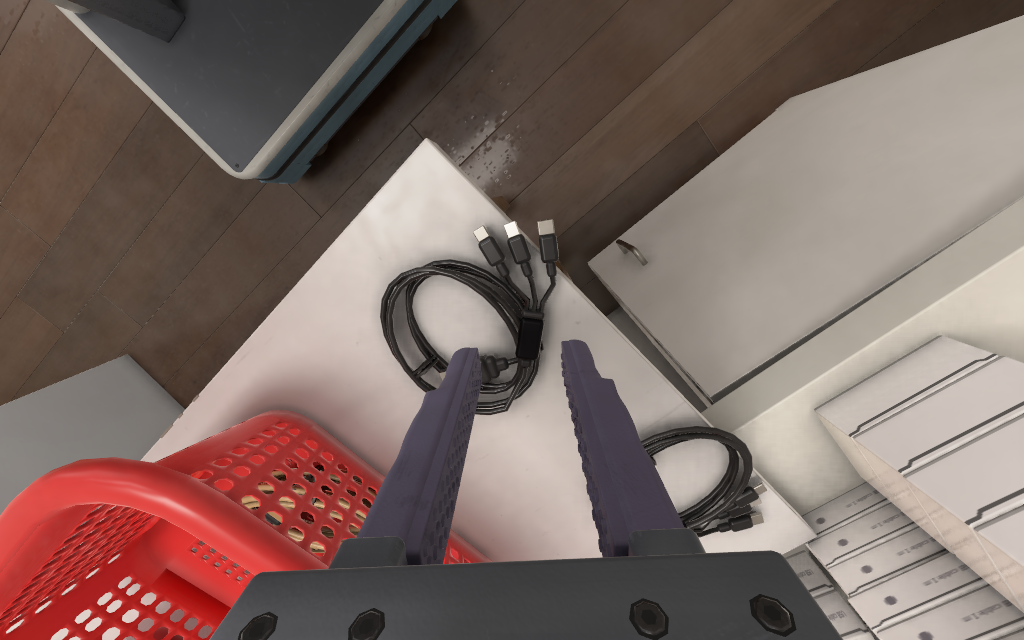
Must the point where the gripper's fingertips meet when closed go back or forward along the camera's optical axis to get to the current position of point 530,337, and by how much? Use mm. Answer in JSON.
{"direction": "forward", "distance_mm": 33}

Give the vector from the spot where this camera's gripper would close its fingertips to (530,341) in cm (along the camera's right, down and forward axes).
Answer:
(0.6, -0.7, 3.4)

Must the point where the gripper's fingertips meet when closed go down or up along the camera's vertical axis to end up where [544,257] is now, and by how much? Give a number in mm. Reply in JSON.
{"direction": "up", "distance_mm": 51}

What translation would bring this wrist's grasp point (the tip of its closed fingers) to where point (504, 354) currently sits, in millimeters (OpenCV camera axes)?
(-8, 2, 51)

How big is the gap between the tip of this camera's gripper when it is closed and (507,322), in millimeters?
36

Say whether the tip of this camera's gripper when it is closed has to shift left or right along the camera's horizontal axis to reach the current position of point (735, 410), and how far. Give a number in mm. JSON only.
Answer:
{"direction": "right", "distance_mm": 157}

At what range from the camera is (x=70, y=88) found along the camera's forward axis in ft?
2.771

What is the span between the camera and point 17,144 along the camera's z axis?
887 millimetres

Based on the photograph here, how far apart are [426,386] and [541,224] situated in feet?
0.365

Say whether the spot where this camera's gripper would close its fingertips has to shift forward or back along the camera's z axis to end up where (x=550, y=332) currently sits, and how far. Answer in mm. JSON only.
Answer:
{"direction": "forward", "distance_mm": 46}

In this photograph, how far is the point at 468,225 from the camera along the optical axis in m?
0.195

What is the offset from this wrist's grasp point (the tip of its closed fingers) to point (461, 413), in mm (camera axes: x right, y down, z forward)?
(-20, 12, -48)

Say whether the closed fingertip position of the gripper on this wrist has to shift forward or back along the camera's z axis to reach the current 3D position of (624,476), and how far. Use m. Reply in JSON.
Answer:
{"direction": "back", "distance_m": 0.084}

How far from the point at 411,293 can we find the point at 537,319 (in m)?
0.071

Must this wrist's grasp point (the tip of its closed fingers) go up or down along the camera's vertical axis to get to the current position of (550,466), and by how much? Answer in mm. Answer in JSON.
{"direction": "down", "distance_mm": 78}

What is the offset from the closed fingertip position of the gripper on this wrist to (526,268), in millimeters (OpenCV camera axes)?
(4, -45, 27)

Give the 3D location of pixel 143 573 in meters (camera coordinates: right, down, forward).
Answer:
(-0.272, 0.187, 0.272)

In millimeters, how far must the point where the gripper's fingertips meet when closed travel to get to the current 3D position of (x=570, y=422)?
86

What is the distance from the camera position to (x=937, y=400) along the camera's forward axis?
20.2cm

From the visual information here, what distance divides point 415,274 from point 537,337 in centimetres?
7.2
